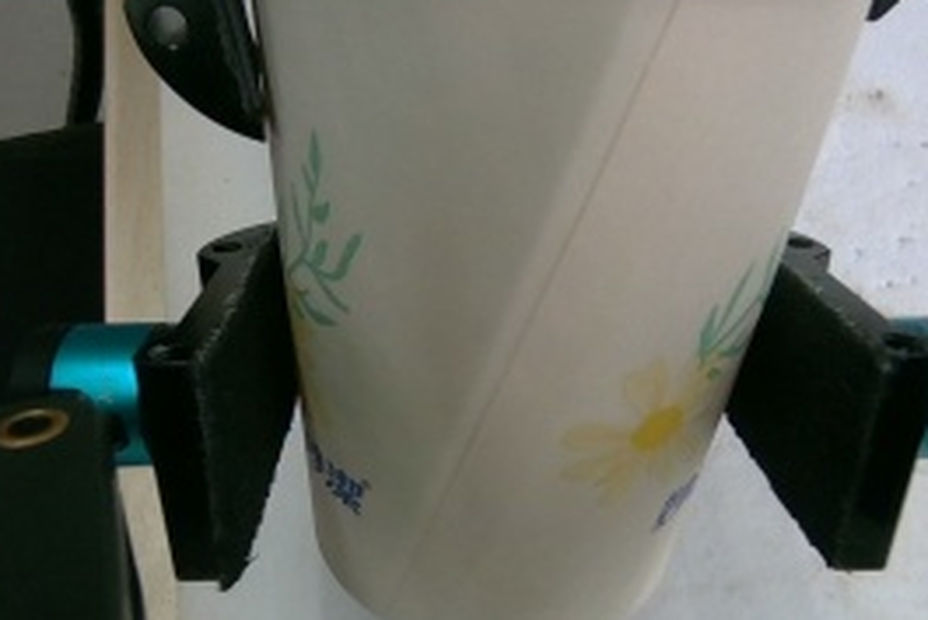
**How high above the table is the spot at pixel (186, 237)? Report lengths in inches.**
0.0

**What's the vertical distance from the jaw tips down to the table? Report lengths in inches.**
2.6

